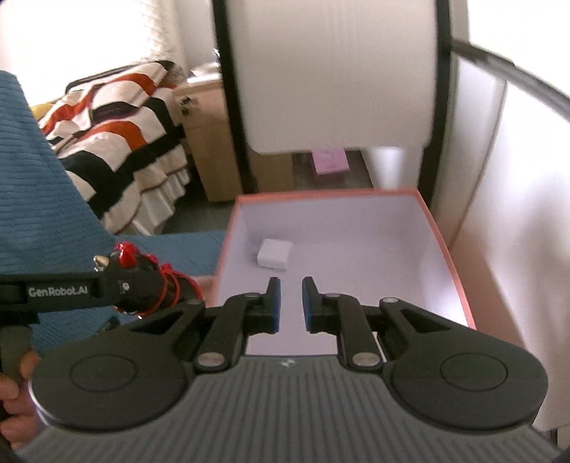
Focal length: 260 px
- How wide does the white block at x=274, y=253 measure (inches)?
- Approx. 2.1 inches.
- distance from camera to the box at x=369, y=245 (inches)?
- Approx. 18.6 inches.
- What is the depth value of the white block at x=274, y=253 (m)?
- Approx. 0.449 meters.
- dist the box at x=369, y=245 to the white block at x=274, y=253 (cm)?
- Approx. 17.6 centimeters.
